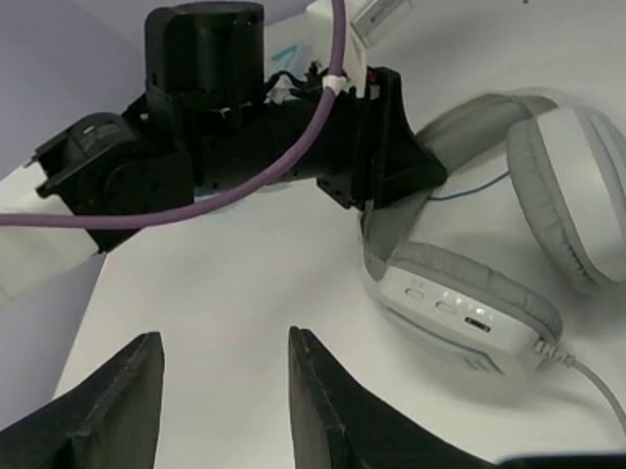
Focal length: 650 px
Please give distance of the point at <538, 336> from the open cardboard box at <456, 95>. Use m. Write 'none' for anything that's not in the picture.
none

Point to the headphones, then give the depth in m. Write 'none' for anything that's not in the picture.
<543, 236>, 0.362 m

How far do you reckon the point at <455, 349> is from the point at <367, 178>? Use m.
Roughly 0.137 m

